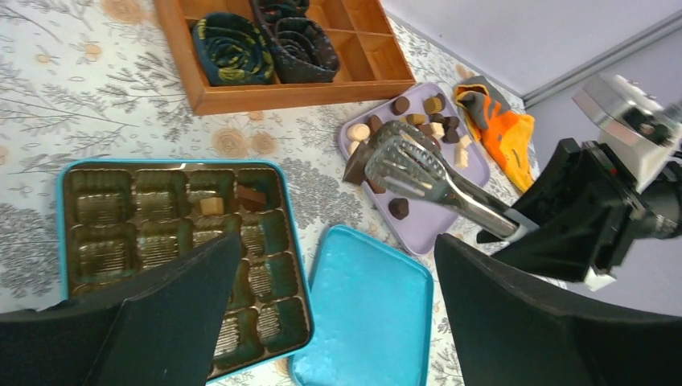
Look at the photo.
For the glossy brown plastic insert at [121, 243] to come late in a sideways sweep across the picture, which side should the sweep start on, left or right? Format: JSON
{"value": "right"}
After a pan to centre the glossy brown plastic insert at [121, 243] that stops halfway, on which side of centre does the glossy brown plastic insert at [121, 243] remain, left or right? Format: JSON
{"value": "left"}
